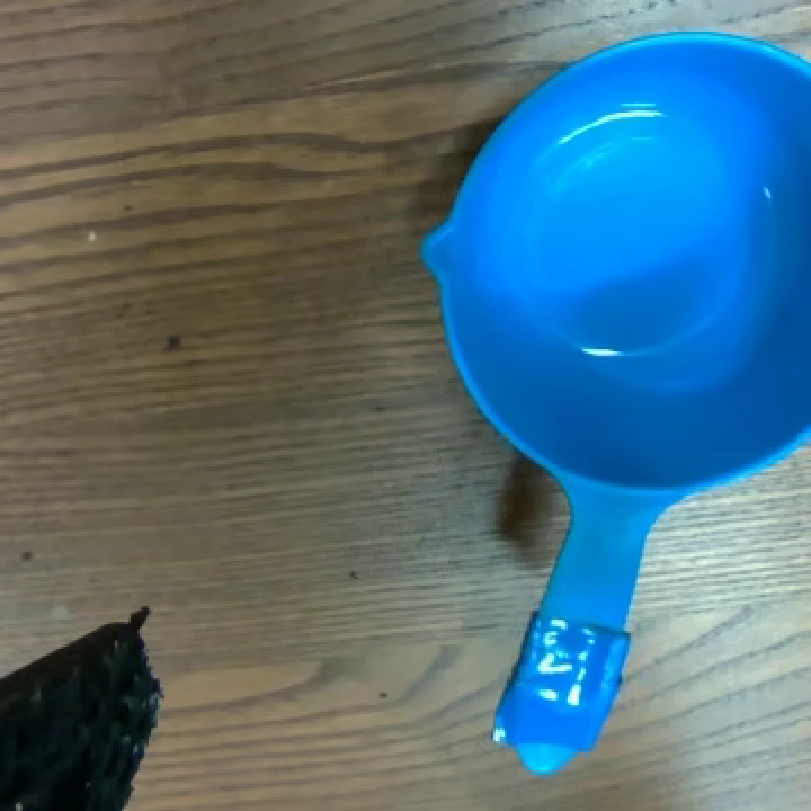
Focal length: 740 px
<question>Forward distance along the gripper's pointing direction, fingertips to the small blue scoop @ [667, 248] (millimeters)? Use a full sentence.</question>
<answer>The forward offset of the small blue scoop @ [667, 248] from the gripper's fingertips along the gripper's pointing direction is 106 mm.</answer>
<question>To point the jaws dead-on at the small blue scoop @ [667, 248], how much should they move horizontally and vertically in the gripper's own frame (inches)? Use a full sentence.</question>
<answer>Aligning the claw with the small blue scoop @ [667, 248] in the gripper's frame takes 1.5 in right and 1.1 in up.</answer>
